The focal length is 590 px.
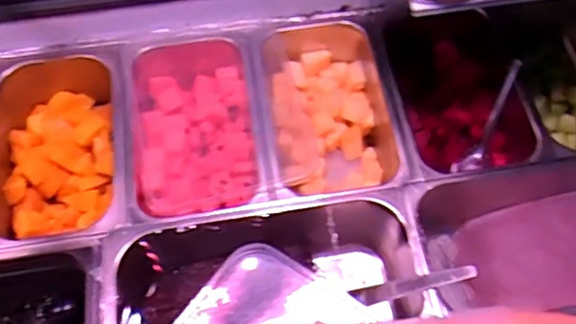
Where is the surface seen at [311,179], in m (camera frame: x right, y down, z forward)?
(0.029, 0.022, 0.716)

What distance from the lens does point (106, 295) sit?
59.0 cm

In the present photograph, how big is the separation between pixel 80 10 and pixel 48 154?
7.99 inches

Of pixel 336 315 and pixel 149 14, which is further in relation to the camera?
pixel 149 14

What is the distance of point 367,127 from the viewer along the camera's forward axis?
73.3 centimetres

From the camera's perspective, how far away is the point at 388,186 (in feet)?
2.116

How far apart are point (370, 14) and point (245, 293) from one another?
39.3 cm

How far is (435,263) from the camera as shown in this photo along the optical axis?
701 mm

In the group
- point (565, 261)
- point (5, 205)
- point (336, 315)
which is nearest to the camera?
point (336, 315)

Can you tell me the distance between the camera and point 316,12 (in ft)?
2.515

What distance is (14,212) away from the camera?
70.0cm

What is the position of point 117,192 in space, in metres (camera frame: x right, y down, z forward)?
(-0.189, 0.034, 0.661)

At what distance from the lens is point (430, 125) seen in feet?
2.426

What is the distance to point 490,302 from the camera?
651 millimetres

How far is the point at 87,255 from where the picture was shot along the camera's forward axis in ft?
2.022

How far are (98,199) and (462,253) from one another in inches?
17.40

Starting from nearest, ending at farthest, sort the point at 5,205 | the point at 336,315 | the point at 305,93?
the point at 336,315 < the point at 5,205 < the point at 305,93

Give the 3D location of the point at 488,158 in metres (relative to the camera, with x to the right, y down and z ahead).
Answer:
(0.247, -0.004, 0.720)

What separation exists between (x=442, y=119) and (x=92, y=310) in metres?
0.464

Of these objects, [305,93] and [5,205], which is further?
[305,93]

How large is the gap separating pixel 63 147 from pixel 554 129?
617mm

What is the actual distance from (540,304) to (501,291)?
4.2cm

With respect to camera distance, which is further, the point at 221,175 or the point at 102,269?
the point at 221,175
